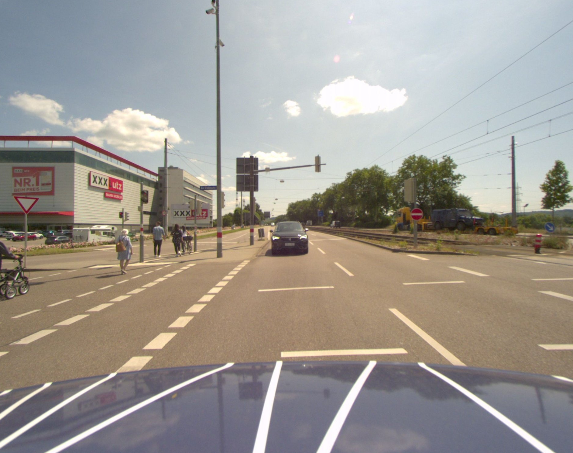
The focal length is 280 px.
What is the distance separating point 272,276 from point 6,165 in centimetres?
10434

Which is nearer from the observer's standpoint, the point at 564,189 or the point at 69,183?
the point at 564,189

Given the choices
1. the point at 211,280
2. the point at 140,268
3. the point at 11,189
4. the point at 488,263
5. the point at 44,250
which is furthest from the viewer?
the point at 11,189

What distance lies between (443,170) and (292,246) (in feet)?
155

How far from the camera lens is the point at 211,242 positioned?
26.3 meters

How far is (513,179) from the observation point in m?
36.0

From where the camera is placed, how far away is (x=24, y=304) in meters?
6.34

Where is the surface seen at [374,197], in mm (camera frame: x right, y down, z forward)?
(22205, -7286, 70575)

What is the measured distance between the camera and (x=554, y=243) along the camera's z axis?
14.4m

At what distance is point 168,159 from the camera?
106 ft

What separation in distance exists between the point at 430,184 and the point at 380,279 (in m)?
48.4

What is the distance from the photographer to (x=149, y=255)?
17.0 metres

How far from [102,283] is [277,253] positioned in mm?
7957

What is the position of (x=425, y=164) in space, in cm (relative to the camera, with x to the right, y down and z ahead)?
(2513, -1114, 5078)

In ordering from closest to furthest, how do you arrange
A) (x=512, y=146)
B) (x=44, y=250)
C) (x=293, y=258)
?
(x=293, y=258) → (x=44, y=250) → (x=512, y=146)

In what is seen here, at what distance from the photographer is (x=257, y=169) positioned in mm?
19549

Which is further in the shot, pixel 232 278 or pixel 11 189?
pixel 11 189

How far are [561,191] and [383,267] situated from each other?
1366 inches

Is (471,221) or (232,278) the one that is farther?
(471,221)

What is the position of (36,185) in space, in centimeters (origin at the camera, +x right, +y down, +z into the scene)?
(-7029, -1131, 7559)

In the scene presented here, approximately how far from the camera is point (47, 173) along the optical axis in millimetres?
75676

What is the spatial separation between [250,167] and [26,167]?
3590 inches

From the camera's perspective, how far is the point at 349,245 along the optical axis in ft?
60.0
